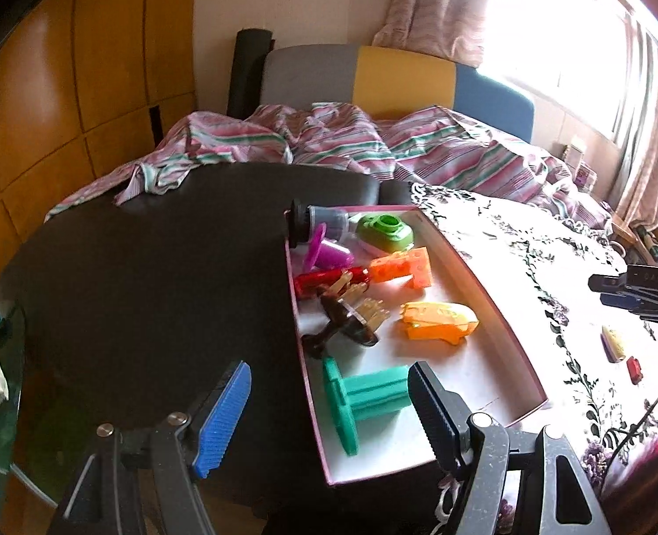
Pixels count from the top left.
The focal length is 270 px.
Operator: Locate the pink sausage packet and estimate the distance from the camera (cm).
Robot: I don't see any pink sausage packet in this image.
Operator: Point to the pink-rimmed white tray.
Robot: (494,312)
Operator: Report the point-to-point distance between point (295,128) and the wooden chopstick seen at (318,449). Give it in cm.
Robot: This photo doesn't show any wooden chopstick.
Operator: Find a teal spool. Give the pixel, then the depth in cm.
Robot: (365,402), 15.7 cm
